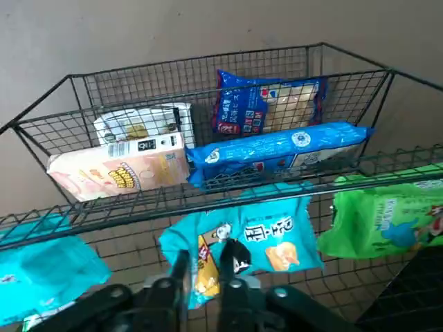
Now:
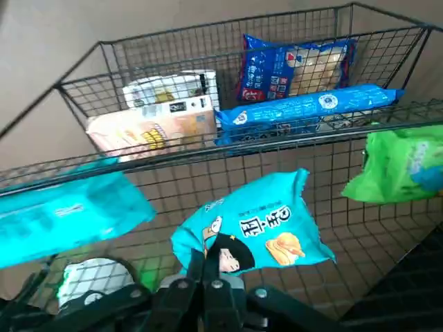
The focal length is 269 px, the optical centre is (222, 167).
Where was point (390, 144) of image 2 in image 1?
[358, 200]
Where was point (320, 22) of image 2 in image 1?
[292, 59]
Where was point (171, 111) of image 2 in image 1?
[139, 149]
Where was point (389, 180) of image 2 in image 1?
[360, 235]
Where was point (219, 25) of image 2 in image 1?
[194, 60]
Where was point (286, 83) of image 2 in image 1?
[261, 117]
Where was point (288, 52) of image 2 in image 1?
[262, 87]
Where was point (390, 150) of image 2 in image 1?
[358, 207]
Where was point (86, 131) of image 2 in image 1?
[47, 171]
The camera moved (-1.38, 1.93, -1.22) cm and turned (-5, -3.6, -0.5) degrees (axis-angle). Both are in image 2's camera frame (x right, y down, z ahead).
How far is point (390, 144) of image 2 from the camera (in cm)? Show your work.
In image 1: (358, 200)
Lens distortion: small
Corrected for the turn = (358, 200) rotated by (5, 3.6, 0.5) degrees = (379, 178)
Disparity in y = 178 - 144 = 34 px
Pixels from centre = 178 - 167 = 11 px
Depth = (focal length * move down - pixels from centre * move ahead) / disparity = (269 * 1.93 - 11 * (-1.22)) / 34 = (519.17 - (-13.42)) / 34 = 532.59 / 34 = 15.7 cm
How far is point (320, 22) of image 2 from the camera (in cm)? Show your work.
In image 1: (292, 59)
Lens distortion: small
Corrected for the turn = (292, 59) rotated by (5, 3.6, 0.5) degrees = (315, 29)
Disparity in y = 29 - 22 = 7 px, too small to triangulate
Depth: about 46.8 cm
